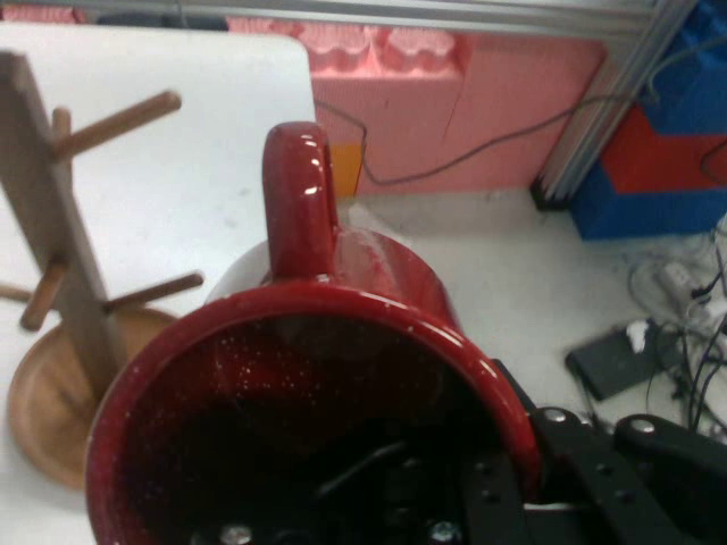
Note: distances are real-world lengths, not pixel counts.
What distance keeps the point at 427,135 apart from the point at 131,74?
703 millimetres

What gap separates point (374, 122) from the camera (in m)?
1.258

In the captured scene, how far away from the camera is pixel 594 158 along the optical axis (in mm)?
1371

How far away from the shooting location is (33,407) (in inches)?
19.51

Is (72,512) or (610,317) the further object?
(610,317)

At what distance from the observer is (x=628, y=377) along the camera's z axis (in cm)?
126.2

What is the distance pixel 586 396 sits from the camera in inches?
49.45

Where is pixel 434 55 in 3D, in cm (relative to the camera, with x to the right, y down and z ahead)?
(12.0, -37.2, 118.4)

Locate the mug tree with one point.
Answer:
[68,285]

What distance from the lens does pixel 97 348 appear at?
0.422m

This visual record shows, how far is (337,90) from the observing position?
3.862 ft

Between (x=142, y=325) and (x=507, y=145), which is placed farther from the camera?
(x=507, y=145)

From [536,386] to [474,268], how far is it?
0.270m

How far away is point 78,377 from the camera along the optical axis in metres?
0.513

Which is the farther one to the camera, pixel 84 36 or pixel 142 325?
pixel 84 36

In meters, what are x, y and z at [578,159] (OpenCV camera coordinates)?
(0.426, -0.223, 1.372)

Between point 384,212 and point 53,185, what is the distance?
1.166 m

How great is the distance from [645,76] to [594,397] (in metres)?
0.576
